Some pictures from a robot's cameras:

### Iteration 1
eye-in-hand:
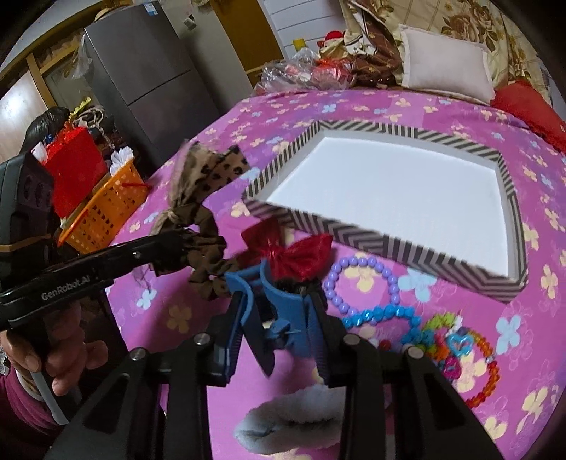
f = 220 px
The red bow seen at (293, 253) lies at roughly 20cm from the camera.
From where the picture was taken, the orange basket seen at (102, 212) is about 43cm away.
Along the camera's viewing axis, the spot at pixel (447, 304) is 14cm out.

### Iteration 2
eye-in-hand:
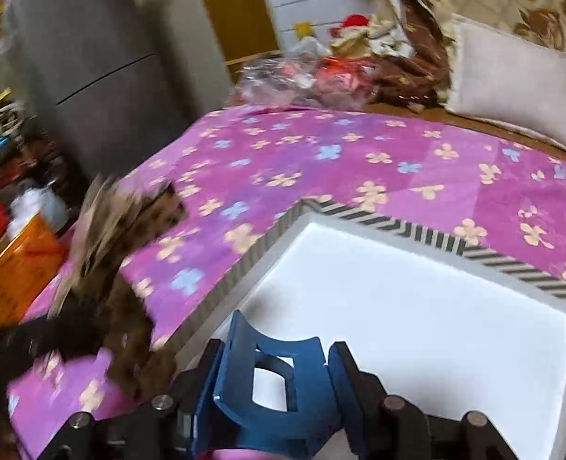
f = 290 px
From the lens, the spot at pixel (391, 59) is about 67cm away.

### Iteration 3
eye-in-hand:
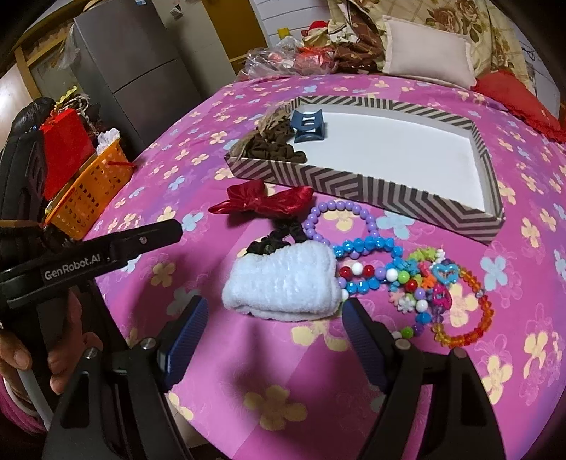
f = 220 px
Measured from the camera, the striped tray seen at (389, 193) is 17cm away.
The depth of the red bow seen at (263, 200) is 21cm.

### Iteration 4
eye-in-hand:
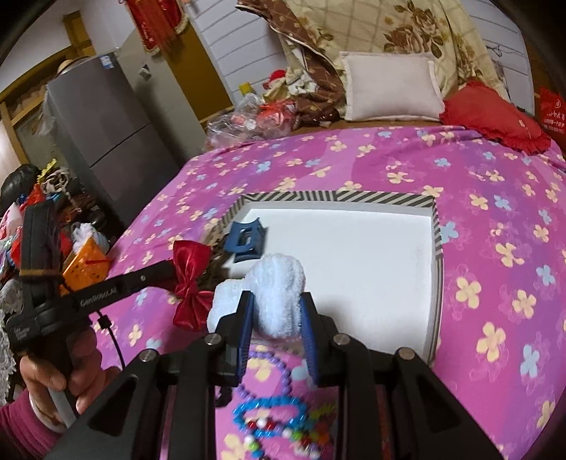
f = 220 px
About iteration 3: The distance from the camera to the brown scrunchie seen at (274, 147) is 27cm.

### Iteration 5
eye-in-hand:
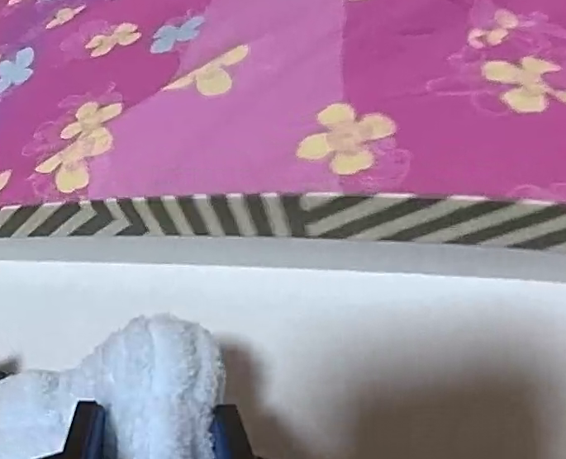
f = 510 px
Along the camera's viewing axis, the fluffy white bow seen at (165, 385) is 11cm out.
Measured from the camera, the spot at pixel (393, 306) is 15cm away.
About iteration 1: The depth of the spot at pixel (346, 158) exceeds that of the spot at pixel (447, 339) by 19cm.
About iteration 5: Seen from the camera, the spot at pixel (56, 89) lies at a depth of 30cm.
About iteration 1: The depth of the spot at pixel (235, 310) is 10cm.
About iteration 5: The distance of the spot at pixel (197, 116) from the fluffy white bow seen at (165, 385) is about 14cm.
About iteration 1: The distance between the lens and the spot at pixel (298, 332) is 13cm.
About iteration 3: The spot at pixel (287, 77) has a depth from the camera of 67cm.
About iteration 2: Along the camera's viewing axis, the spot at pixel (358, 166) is 42cm out.
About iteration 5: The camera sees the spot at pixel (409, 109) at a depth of 21cm.
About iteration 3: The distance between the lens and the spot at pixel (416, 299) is 13cm.
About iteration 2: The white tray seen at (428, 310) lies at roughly 22cm from the camera.
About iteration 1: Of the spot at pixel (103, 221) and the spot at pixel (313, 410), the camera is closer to the spot at pixel (313, 410).
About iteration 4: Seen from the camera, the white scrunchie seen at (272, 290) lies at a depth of 11cm.
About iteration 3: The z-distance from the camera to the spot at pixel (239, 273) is 15cm.
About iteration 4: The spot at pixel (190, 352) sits 7cm from the camera.
